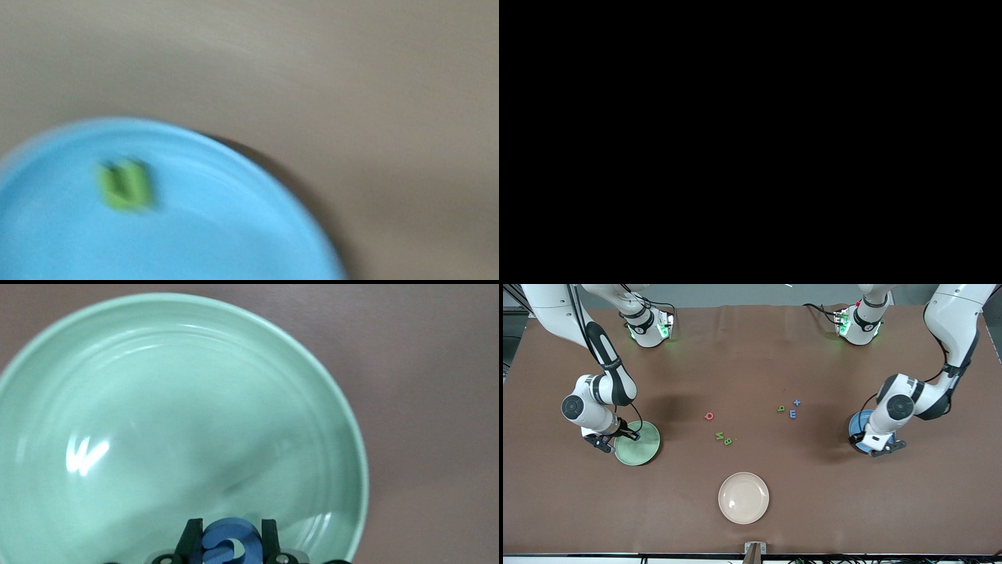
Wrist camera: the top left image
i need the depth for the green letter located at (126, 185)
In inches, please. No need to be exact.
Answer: 8
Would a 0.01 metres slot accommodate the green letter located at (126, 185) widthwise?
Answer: no
